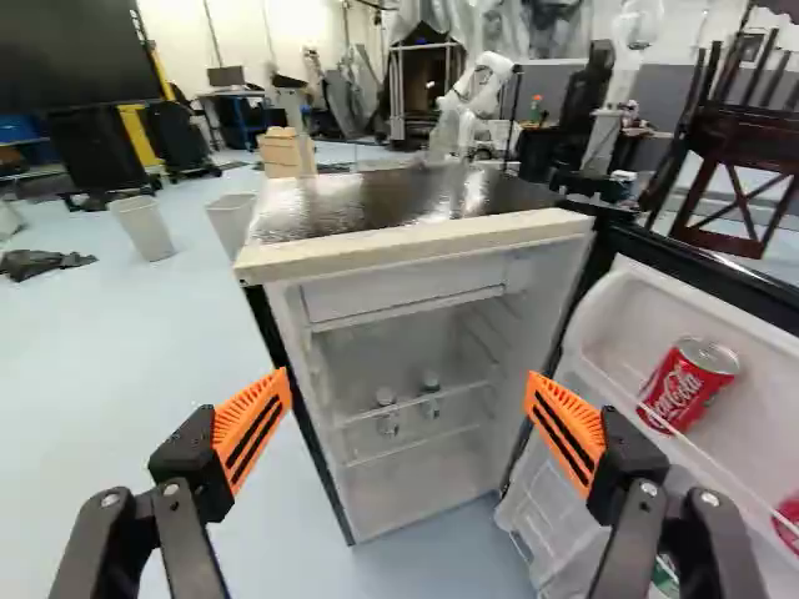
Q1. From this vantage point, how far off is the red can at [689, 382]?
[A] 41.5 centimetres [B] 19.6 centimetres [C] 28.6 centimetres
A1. C

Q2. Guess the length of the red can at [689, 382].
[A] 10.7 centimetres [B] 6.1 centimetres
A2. A

